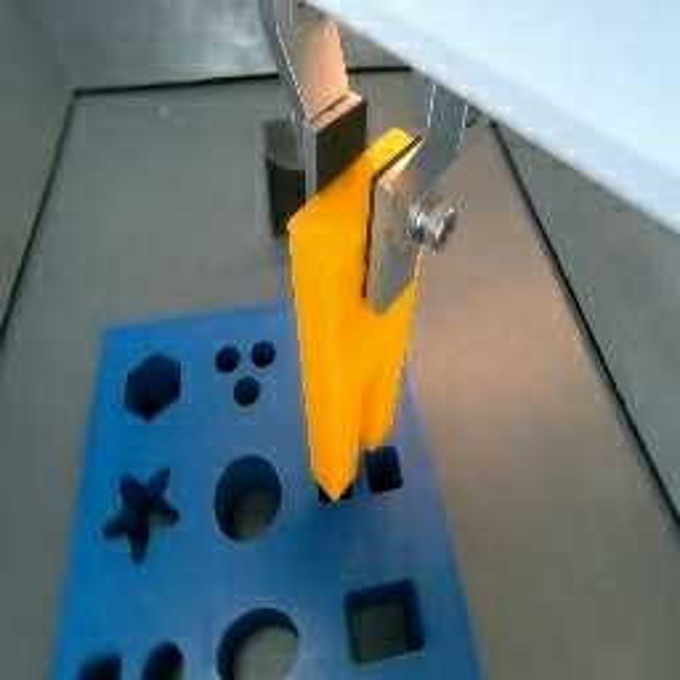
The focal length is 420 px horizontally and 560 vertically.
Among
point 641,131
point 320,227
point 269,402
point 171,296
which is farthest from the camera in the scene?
point 171,296

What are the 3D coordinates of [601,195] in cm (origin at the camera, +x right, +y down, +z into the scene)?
(26.6, -10.9, 40.6)

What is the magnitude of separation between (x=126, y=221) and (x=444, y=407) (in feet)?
1.181

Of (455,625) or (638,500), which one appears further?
(638,500)

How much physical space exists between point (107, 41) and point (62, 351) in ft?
1.112

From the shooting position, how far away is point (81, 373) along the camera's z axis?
0.361 m

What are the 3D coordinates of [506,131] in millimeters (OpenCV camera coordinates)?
(216, -197, 513)

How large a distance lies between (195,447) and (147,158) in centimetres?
33.5

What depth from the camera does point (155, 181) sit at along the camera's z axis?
47.7 centimetres

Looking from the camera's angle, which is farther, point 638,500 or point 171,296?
point 171,296

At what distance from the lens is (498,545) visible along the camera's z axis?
0.302m

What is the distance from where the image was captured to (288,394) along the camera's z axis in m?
0.298

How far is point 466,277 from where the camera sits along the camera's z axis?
41.8cm

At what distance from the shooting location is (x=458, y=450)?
13.18 inches

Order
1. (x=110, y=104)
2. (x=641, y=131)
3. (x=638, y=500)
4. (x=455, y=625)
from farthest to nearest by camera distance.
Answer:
(x=110, y=104) > (x=638, y=500) > (x=455, y=625) > (x=641, y=131)

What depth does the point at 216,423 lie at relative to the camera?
287 millimetres

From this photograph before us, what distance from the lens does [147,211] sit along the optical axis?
0.455 metres

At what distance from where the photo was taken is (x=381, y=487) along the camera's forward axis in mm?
313

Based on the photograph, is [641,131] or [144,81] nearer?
[641,131]

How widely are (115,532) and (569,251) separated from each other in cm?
43.9

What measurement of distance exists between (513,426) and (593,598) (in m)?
0.105

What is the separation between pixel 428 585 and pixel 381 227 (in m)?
0.188

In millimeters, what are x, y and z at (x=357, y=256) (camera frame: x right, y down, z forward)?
(8, -20, 126)
